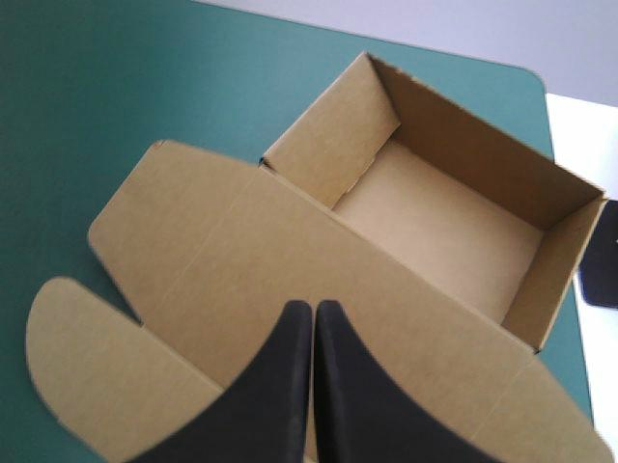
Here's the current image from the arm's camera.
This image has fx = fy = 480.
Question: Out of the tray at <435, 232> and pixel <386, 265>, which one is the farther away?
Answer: the tray at <435, 232>

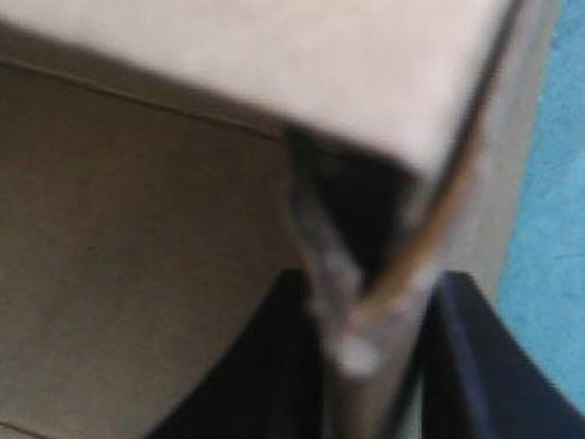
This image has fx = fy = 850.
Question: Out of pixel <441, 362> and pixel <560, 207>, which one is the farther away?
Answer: pixel <560, 207>

